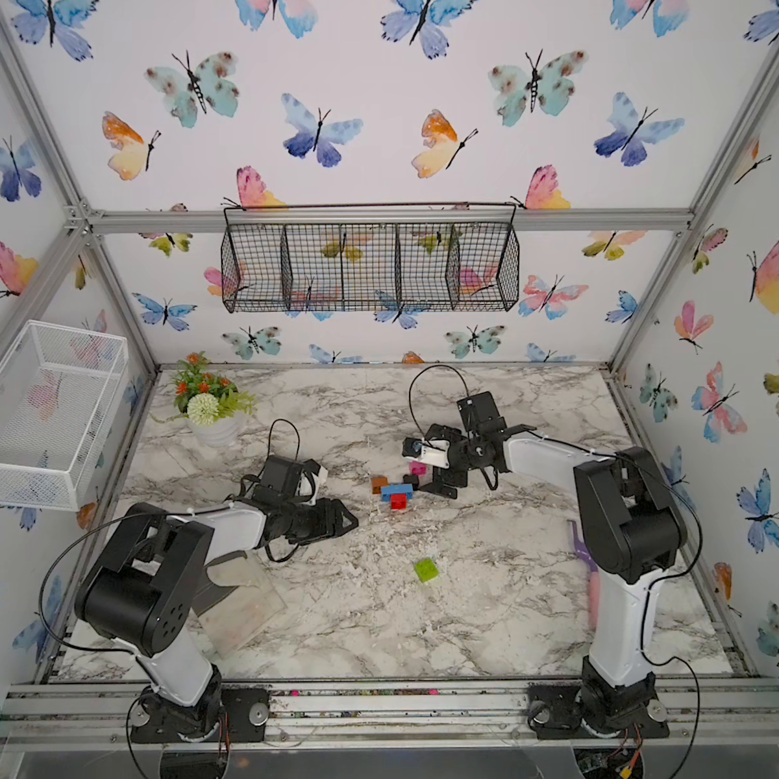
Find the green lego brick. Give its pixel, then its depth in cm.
(426, 570), 89.2 cm
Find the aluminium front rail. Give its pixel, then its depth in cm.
(735, 712), 76.6 cm
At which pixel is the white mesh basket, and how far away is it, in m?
(45, 408), 0.888 m
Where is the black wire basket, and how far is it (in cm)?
(300, 256), 99.9 cm
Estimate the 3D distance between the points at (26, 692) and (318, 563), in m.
0.501
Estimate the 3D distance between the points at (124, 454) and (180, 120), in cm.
70.2
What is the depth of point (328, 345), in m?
1.241
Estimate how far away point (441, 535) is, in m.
0.950
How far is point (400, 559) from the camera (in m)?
0.920
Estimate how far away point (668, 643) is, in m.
0.826
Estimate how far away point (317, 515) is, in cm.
85.2
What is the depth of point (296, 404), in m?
1.163
